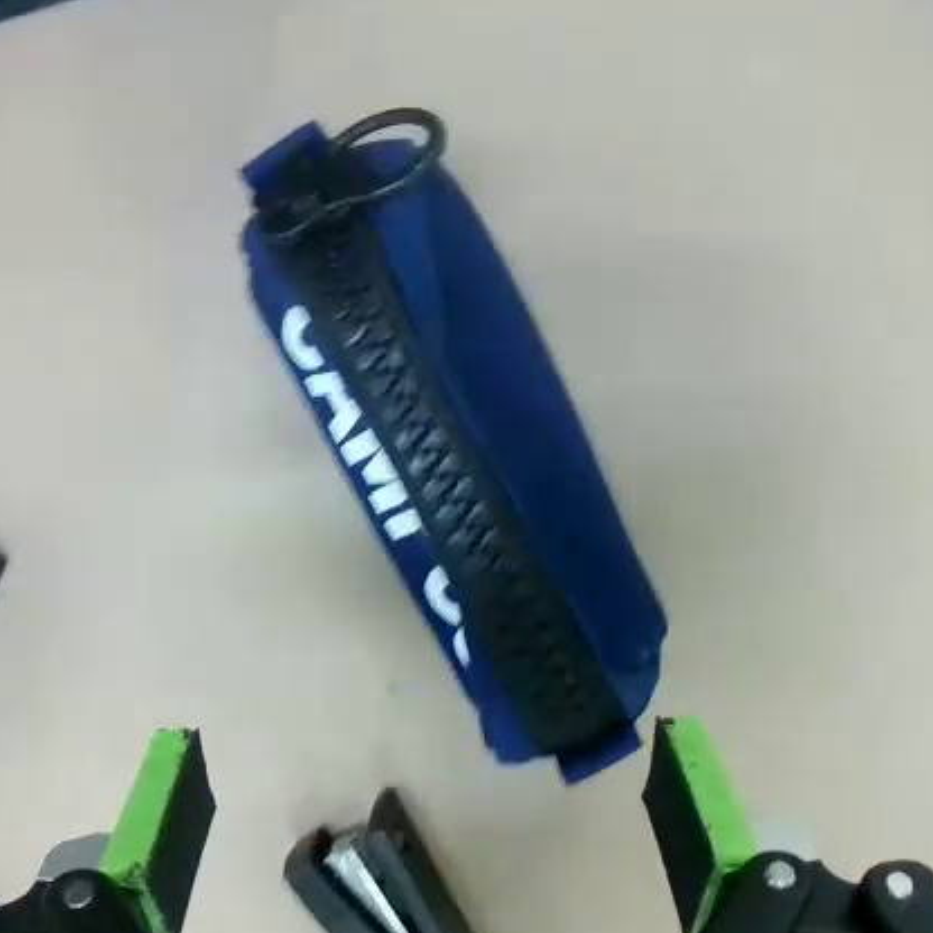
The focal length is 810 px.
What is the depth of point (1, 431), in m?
0.314
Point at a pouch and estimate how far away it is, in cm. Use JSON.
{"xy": [445, 521], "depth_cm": 21.5}
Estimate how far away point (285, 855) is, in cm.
34.1
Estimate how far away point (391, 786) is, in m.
0.330
